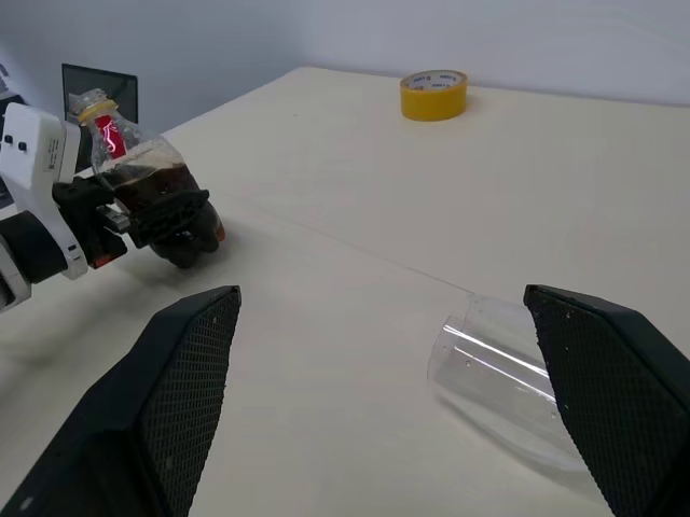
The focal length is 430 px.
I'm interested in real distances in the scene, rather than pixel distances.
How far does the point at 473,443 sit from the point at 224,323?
0.184 meters

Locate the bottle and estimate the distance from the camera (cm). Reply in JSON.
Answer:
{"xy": [138, 178], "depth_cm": 31.3}

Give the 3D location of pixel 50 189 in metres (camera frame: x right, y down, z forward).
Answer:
(-0.183, -0.044, 0.267)

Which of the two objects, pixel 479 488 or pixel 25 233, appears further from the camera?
pixel 25 233

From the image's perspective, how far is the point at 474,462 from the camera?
0.711 feet

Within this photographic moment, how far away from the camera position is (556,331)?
9.0cm

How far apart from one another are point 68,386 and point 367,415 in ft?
0.693

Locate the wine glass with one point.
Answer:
(501, 377)

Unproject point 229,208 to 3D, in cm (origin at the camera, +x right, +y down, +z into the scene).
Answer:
(-11.5, -5.3, 44.5)

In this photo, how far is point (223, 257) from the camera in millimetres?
383

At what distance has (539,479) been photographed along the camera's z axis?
20.6cm

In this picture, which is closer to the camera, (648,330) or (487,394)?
(648,330)

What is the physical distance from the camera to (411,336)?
0.286 metres

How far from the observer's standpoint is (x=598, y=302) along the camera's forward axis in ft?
0.270

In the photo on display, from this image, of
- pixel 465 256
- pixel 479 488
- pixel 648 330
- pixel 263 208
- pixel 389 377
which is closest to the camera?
pixel 648 330

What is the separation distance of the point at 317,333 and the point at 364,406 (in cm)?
6.7

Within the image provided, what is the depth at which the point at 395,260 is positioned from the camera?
34.7cm

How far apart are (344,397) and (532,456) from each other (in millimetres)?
105

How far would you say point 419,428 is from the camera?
23.6 centimetres
